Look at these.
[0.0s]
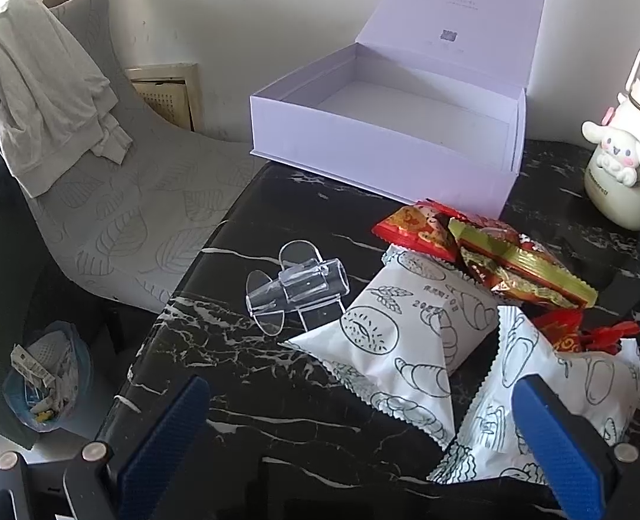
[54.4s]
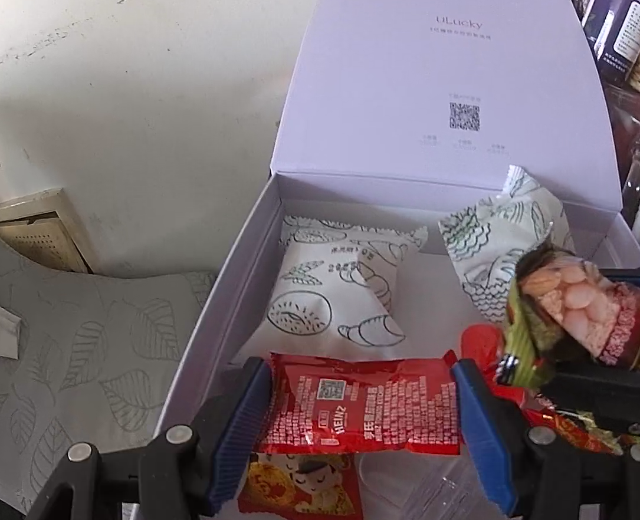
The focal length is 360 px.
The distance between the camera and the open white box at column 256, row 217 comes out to 7 inches.
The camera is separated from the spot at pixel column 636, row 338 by 3 inches.
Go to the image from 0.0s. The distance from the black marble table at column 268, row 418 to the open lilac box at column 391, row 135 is 8 inches.
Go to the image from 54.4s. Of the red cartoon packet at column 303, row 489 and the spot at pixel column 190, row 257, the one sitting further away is the spot at pixel column 190, row 257.
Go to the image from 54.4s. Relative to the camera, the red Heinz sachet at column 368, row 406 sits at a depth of 4 inches.
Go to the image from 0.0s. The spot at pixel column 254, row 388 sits 7 inches from the camera.
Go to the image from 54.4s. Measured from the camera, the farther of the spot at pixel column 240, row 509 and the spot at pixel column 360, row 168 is the spot at pixel column 360, row 168.
